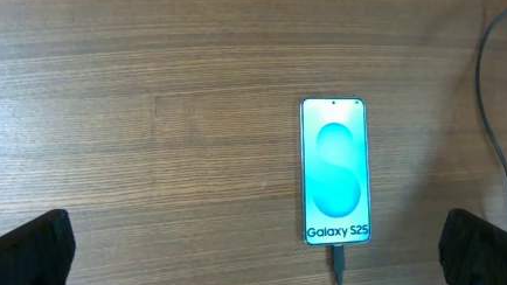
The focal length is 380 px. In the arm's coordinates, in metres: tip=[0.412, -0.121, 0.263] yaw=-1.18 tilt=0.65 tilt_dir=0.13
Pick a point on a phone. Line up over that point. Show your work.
Phone: at (335, 187)
Going straight down, the gripper lands at: (200, 178)
Offset right in the picture ~ 0.134 m
Offset up in the picture ~ -0.008 m
Picture right, in the arm's axes = (cos(yaw), sin(yaw)) = (cos(-1.18), sin(-1.18)) = (0.381, -0.925)
Picture up, in the arm's axes = (-sin(yaw), cos(yaw)) = (0.925, 0.381)
Move = offset right * picture right + offset up * picture up = 0.134 * (0.381, -0.925) + (-0.008) * (0.925, 0.381) = (0.044, -0.127) m
Goal = tip + move = (0.412, -0.121) + (0.044, -0.127) = (0.456, -0.248) m
Distance to move = sqrt(0.044**2 + (-0.127)**2) = 0.134 m
Lined up before the move (within 0.02 m)? 0.134 >= 0.02, so no
